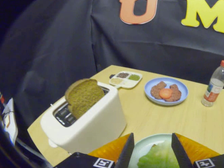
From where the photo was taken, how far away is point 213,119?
25.6 cm

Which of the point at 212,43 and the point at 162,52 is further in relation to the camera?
the point at 162,52

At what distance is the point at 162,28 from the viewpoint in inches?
22.58

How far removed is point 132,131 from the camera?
1.046ft

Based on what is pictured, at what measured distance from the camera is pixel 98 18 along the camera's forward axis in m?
0.770

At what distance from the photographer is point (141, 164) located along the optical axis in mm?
189

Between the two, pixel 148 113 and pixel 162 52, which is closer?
pixel 148 113

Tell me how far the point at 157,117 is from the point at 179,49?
1.729 feet

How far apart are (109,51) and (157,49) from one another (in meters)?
0.390

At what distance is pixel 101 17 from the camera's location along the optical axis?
0.756 meters

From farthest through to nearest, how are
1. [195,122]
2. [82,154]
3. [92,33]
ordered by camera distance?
[92,33] > [195,122] > [82,154]

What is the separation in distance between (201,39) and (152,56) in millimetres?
364

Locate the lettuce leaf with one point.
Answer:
[159,166]

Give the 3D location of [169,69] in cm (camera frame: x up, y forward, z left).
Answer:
(12.3, 67.5, -39.2)

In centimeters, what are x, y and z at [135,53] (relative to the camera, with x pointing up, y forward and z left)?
(25.8, 77.2, -15.8)

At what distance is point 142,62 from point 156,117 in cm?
53.5

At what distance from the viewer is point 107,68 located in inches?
31.93

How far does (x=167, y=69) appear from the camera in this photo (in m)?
0.685
